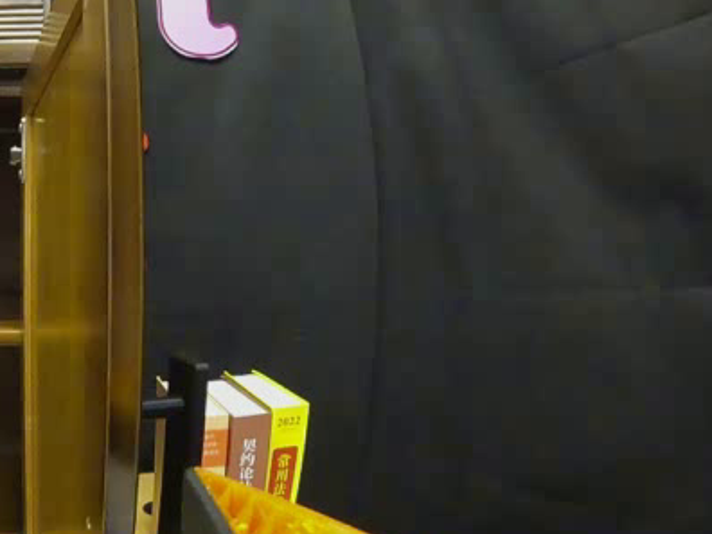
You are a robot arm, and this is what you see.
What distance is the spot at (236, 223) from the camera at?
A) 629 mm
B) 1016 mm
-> B)
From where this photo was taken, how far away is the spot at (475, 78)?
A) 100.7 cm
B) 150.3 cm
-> A)
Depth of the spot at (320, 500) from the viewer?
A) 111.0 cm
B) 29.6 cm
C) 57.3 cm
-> A)
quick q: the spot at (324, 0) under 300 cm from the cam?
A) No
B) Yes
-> B)
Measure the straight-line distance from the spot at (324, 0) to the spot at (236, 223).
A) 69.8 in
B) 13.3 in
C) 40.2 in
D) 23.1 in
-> D)
